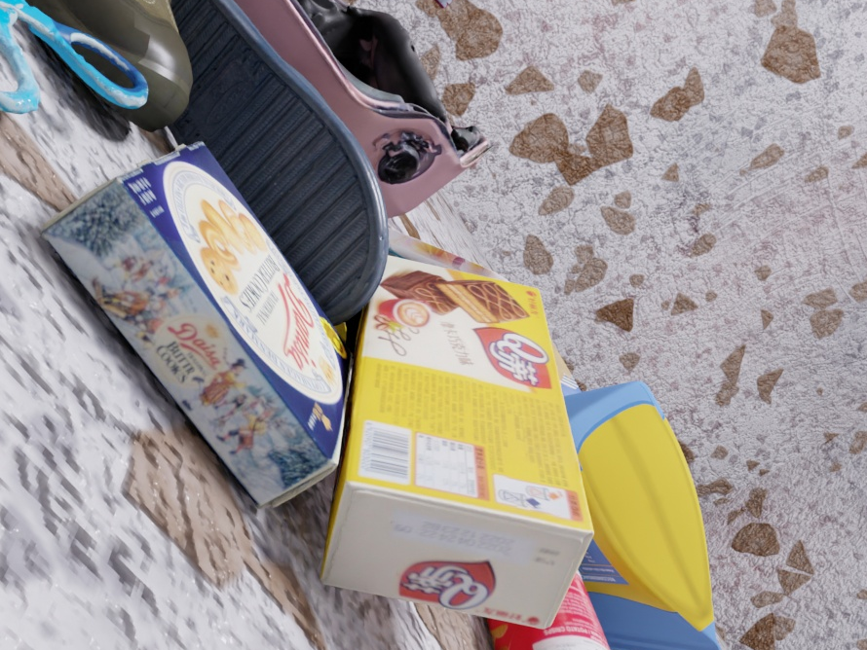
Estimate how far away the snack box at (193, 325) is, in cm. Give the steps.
Edges: (107, 182), (334, 469)
Actual size ≈ 17.0 cm
Size in the image = √((334 − 107)² + (469 − 182)²) = 366 px
Focal length ≈ 890 px
Depth = focal length × actual size / size in the image = 890 × 17.0 / 366 = 41.3 cm
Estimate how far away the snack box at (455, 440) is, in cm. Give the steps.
Edges: (500, 280), (448, 609)
Actual size ≈ 17.8 cm
Size in the image = √((500 − 448)² + (609 − 280)²) = 333 px
Depth = focal length × actual size / size in the image = 890 × 17.8 / 333 = 47.6 cm
